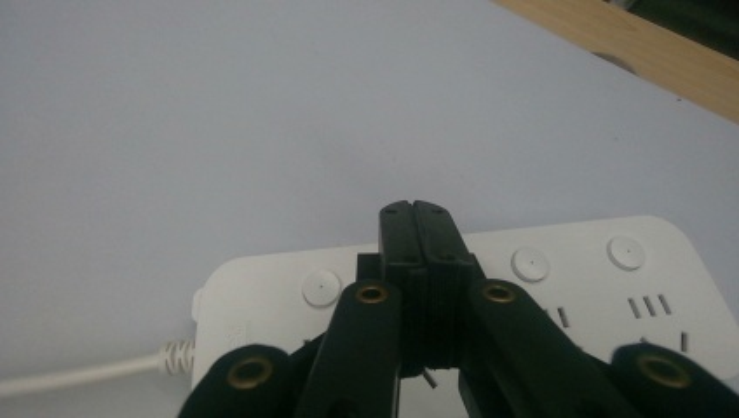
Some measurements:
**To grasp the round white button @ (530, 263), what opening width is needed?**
0.6 inches.

